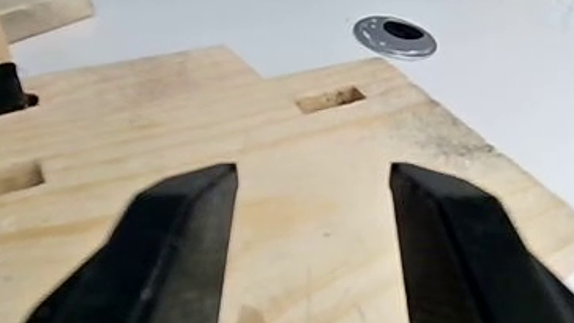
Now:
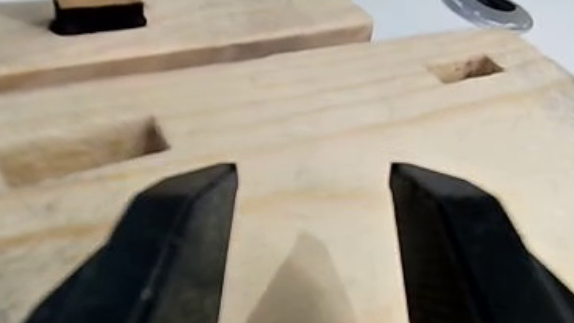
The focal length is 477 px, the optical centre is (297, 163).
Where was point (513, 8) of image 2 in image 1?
[421, 36]
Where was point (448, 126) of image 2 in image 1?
[295, 150]
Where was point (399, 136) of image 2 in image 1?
[249, 160]
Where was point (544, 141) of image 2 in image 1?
[380, 157]
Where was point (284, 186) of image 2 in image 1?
hidden
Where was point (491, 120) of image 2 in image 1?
[336, 142]
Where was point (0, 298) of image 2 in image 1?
out of view
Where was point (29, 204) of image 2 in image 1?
out of view
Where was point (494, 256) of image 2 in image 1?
on the gripper
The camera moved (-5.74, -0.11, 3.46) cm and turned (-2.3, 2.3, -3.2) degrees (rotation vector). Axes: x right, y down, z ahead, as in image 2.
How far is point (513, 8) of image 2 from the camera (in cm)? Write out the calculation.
In image 1: (421, 36)
Lens distortion: small
With the camera's turn undone = (421, 36) rotated by (2.3, -2.3, 3.2) degrees = (409, 23)
Shift in x = 409 - 513 = -104 px
Pixels from centre = 409 - 297 = 112 px
Depth = (focal length · move right - pixels from centre · move ahead) / shift = (477 · (-5.74) - 112 · 3.46) / (-104) = (-2737.98 - 387.52) / (-104) = -3125.5 / (-104) = 30.1 cm
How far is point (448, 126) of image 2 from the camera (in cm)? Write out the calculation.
In image 1: (295, 150)
Lens distortion: small
With the camera's turn undone = (295, 150) rotated by (2.3, -2.3, 3.2) degrees = (277, 130)
Shift in x = 277 - 448 = -171 px
Pixels from centre = 277 - 297 = -20 px
Depth = (focal length · move right - pixels from centre · move ahead) / shift = (477 · (-5.74) - (-20) · 3.46) / (-171) = (-2737.98 - (-69.2)) / (-171) = -2668.78 / (-171) = 15.6 cm
